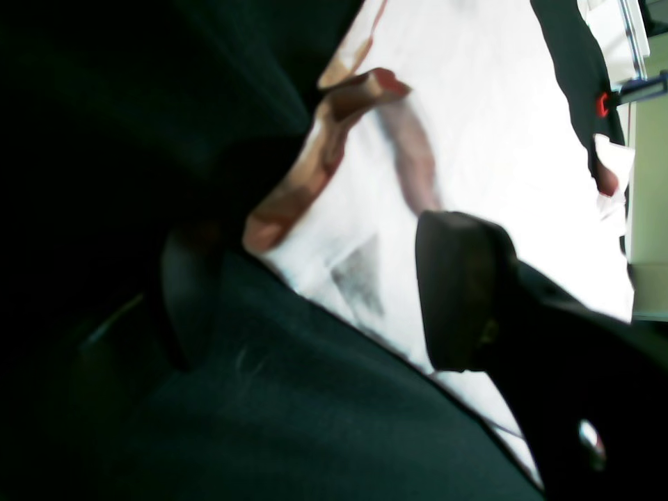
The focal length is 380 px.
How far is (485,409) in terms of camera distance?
0.251 m

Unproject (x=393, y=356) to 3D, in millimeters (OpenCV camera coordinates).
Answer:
(29, 52, 185)

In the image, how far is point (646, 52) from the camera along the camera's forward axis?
664 millimetres

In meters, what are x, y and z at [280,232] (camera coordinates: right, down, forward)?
(-0.020, -0.007, 0.141)

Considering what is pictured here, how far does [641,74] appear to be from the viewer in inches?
24.89

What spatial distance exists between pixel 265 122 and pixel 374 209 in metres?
0.064

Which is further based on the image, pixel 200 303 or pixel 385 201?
pixel 385 201

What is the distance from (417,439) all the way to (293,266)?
11.7 cm

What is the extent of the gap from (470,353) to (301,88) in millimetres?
122

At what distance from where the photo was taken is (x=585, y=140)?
0.456m

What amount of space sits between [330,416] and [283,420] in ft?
0.077

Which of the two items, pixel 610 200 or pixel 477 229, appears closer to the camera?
pixel 477 229

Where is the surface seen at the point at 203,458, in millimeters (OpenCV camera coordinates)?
(-41, 65, 116)

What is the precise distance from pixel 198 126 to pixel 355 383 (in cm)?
11.9

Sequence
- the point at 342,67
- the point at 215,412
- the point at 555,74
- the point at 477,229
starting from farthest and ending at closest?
1. the point at 555,74
2. the point at 342,67
3. the point at 215,412
4. the point at 477,229

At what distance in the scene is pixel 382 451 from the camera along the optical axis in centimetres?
17.3

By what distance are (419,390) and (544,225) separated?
0.221m

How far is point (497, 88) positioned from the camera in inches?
11.39

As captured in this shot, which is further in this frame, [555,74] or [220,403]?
[555,74]

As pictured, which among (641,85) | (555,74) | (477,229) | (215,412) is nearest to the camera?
(477,229)

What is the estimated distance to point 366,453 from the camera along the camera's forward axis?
0.166 metres

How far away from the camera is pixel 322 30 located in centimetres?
16.7

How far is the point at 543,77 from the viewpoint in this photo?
1.183 feet
